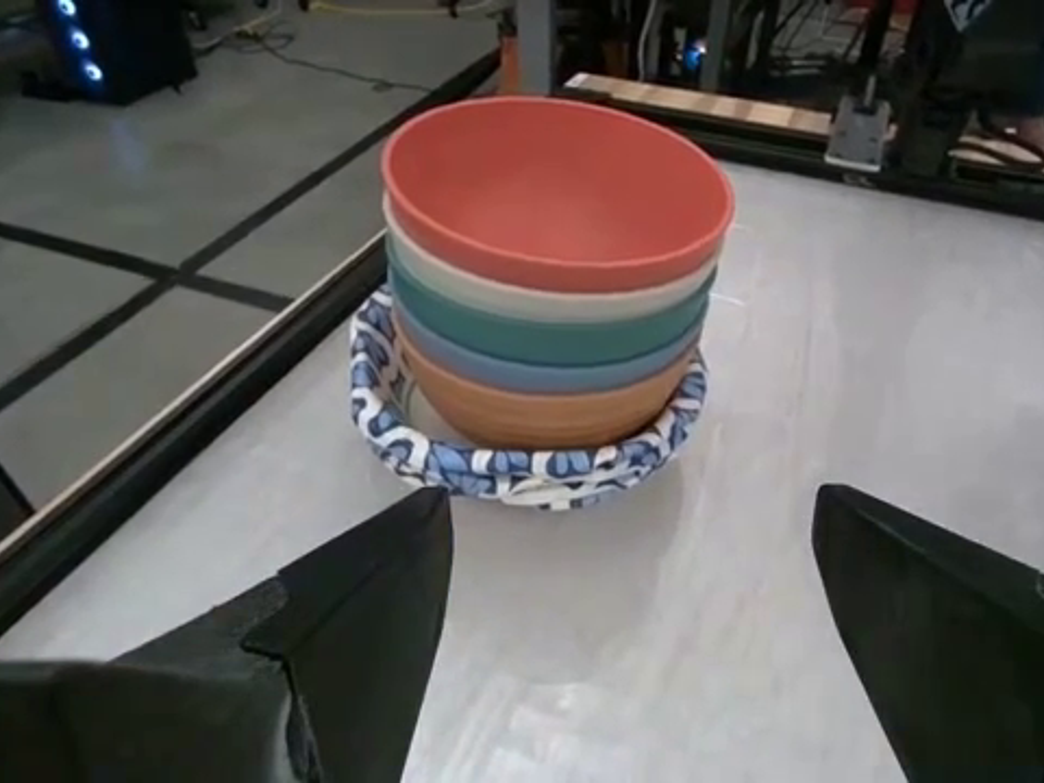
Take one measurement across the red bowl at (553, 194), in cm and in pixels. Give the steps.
True span: about 14.4 cm
Edges: (388, 186), (731, 203)
Apparent span = sqrt((731 - 388)^2 + (203 - 186)^2) = 343 px
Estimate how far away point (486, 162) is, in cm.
33.4
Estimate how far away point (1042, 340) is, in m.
0.517
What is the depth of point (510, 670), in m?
0.306
